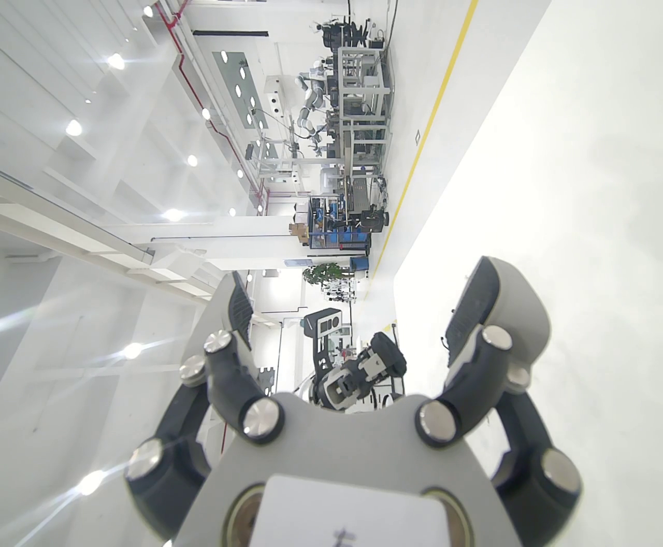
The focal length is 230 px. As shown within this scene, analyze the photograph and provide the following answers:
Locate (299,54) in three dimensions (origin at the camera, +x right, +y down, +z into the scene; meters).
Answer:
(-1.152, -4.439, 5.069)

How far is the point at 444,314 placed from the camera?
45.5 centimetres

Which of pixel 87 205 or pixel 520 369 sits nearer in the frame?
pixel 520 369

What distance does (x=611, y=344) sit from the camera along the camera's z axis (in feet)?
0.576

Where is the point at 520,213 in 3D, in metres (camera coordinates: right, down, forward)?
(0.195, -0.049, 0.265)

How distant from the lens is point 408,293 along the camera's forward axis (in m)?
0.705

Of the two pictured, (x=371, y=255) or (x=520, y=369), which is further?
(x=371, y=255)

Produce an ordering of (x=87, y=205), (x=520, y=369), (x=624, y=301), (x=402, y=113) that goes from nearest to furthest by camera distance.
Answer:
(x=520, y=369), (x=624, y=301), (x=402, y=113), (x=87, y=205)

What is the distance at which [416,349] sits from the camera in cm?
61.6

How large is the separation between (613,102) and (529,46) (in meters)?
0.133

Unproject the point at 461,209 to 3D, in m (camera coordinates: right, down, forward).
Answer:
(0.189, -0.081, 0.396)

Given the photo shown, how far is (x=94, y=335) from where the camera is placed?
4.036m

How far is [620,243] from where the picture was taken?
0.170 meters

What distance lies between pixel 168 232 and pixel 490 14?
19.273 ft

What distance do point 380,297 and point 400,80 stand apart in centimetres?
347.8

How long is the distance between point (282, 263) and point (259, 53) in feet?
15.583

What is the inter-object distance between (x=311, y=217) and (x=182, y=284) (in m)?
3.378

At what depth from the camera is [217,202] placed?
5751mm

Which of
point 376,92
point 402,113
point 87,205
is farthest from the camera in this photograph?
point 87,205

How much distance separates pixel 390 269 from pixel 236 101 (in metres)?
5.821

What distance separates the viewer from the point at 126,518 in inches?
143.30

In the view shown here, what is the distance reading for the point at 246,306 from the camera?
108mm

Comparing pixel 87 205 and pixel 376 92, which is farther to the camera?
pixel 87 205
